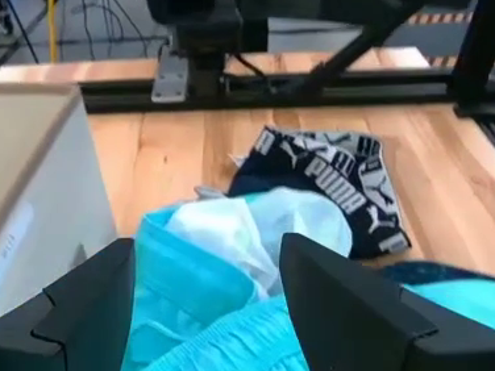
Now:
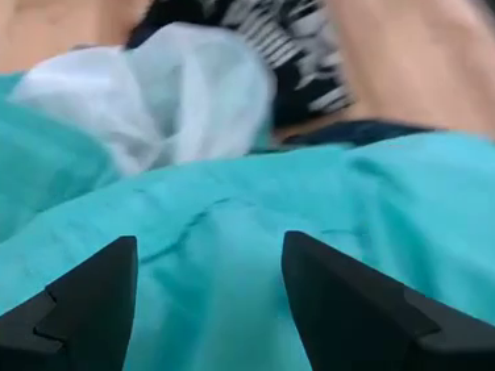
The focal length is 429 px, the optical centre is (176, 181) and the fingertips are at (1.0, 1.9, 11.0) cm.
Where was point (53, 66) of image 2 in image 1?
[196, 208]
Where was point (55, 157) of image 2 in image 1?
[210, 278]
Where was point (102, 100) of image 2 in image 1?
[231, 237]
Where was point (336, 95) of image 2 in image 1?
[397, 239]
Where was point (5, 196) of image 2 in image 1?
[169, 301]
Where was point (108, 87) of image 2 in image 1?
[235, 227]
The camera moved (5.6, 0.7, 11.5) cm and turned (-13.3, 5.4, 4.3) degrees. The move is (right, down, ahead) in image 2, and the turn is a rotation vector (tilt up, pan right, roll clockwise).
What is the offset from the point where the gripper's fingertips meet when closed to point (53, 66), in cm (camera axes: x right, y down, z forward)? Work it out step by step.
Same point in image 1: (196, 208)
Lens distortion: small
With the camera's turn undone = (196, 208) rotated by (13.3, -5.4, -4.3) degrees = (154, 108)
Shift in x = 154 − 53 = 101 px
Pixels from centre = 154 − 176 = -22 px
Depth = (focal length × move right − pixels from centre × move ahead) ÷ shift = (429 × 5.6 − (-22) × 11.5) ÷ 101 = (2402.4 − (-253)) ÷ 101 = 2655.4 ÷ 101 = 26.3 cm
Right of the camera = (x − centre x) × depth ÷ focal length = (53 − 176) × 26.3 ÷ 429 = -7.5 cm
Down from the camera = (y − centre y) × depth ÷ focal length = (66 − 181) × 26.3 ÷ 429 = -7.1 cm
From the fingertips = (right, down, depth) − fingertips = (-7.5, -7.1, 26.3) − (1.0, 1.9, 11.0) = (-8.5, -9.0, 15.3) cm
Between the fingers? no
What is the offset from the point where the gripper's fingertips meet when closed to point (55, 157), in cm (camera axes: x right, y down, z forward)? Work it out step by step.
Same point in image 1: (210, 278)
Lens distortion: small
With the camera's turn undone = (210, 278) rotated by (13.3, -5.4, -4.3) degrees = (172, 175)
Shift in x = 172 − 55 = 117 px
Pixels from centre = 172 − 176 = -4 px
Depth = (focal length × move right − pixels from centre × move ahead) ÷ shift = (429 × 5.6 − (-4) × 11.5) ÷ 117 = (2402.4 − (-46)) ÷ 117 = 2448.4 ÷ 117 = 20.9 cm
Right of the camera = (x − centre x) × depth ÷ focal length = (55 − 176) × 20.9 ÷ 429 = -5.9 cm
Down from the camera = (y − centre y) × depth ÷ focal length = (157 − 181) × 20.9 ÷ 429 = -1.2 cm
From the fingertips = (right, down, depth) − fingertips = (-5.9, -1.2, 20.9) − (1.0, 1.9, 11.0) = (-6.9, -3.1, 9.9) cm
Between the fingers? no
